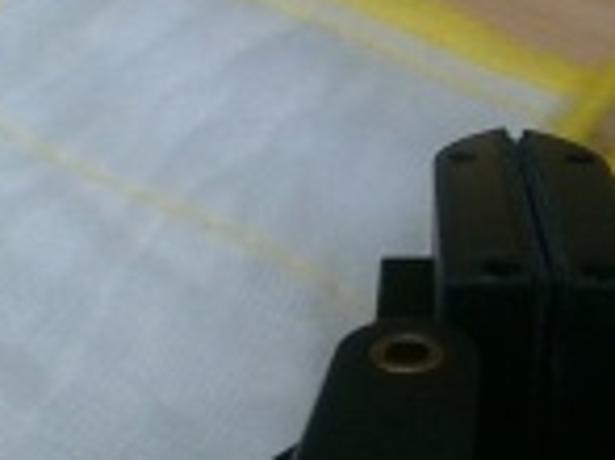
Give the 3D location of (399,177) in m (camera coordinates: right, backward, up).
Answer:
(0.011, -0.103, 0.006)

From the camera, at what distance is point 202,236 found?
0.105 m

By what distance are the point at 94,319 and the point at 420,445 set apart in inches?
1.84

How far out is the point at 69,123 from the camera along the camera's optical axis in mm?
115

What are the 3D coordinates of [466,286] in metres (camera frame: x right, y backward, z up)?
(0.013, -0.074, -0.005)

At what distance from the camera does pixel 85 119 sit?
0.115 meters

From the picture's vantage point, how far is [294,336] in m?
0.096

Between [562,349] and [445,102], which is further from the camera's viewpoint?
[445,102]

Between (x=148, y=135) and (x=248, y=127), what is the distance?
12 mm

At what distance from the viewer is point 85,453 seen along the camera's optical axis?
9.2cm

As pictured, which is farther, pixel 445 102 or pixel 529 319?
pixel 445 102

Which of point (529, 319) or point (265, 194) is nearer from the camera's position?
point (529, 319)

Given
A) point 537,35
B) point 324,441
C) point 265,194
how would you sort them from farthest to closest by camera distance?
point 537,35, point 265,194, point 324,441

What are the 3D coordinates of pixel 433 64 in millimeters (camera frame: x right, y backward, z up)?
(17, -119, 22)

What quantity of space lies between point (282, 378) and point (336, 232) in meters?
0.017

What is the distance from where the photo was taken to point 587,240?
79 mm

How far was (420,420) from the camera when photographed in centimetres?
6.5

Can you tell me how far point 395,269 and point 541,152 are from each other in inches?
0.82

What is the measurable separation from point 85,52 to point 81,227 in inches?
1.17

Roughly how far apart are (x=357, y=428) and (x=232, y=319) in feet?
0.116

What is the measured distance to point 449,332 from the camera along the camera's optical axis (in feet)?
0.241

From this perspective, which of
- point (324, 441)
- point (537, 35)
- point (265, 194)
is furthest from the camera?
point (537, 35)

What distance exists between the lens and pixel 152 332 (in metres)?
0.098
